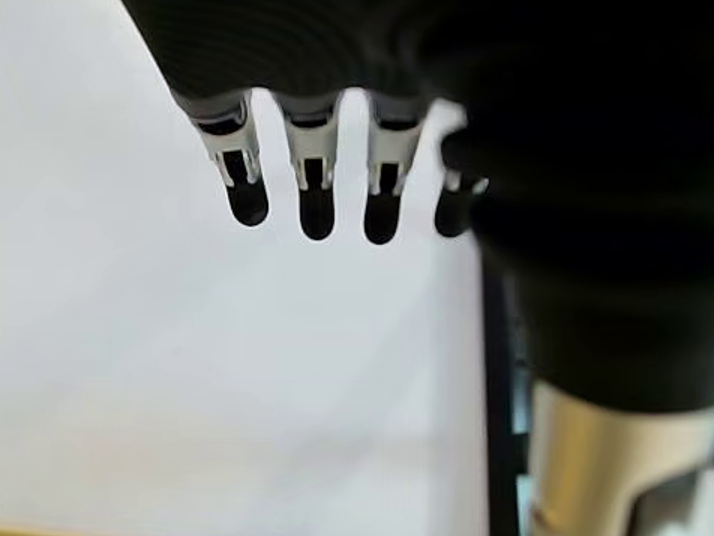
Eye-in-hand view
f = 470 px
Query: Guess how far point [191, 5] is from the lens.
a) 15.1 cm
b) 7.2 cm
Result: b) 7.2 cm
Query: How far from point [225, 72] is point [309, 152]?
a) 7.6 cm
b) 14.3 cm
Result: a) 7.6 cm
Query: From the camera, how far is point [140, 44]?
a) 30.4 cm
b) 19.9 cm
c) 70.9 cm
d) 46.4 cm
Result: a) 30.4 cm
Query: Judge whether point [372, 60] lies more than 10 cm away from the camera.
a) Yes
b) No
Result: b) No
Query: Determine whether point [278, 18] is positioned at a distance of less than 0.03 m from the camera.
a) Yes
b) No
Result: b) No
